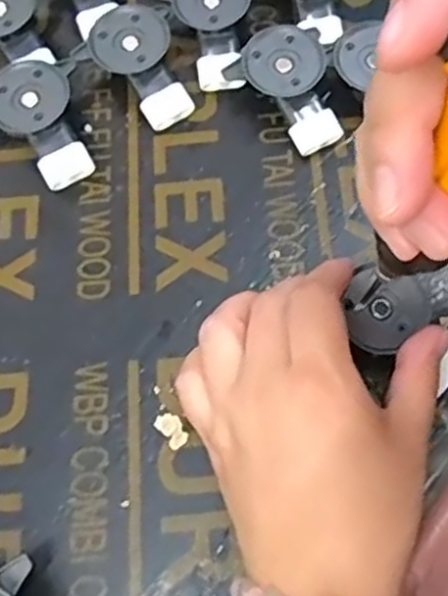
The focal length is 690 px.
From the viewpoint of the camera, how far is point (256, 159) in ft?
1.209

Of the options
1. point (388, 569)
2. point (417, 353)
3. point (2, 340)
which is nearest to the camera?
point (388, 569)

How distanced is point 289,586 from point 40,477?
0.134 meters

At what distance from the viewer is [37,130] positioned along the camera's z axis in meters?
0.363

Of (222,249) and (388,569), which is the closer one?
(388,569)

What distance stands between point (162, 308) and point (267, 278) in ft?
0.178

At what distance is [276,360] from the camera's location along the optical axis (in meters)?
0.268

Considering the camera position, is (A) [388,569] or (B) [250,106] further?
(B) [250,106]

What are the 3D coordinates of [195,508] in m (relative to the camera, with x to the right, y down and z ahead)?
(-0.012, 0.093, 0.320)

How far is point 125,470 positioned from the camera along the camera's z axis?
329mm

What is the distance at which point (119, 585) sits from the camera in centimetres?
31.8

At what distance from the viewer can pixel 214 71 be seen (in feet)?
1.218

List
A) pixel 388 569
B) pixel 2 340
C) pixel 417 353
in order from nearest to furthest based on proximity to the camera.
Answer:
pixel 388 569 → pixel 417 353 → pixel 2 340

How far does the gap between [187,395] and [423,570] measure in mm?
123

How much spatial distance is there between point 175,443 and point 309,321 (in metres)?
0.099

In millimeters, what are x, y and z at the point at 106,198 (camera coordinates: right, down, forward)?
(-62, -54, 371)

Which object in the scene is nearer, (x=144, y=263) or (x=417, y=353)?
(x=417, y=353)

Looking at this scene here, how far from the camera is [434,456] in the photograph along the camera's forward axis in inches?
12.35

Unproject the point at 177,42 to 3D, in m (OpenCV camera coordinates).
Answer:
(-0.027, -0.150, 0.396)

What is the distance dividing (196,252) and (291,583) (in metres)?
0.165

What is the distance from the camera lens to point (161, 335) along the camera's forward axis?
34.6cm

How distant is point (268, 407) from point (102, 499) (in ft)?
0.344

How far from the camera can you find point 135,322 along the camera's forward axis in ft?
1.147
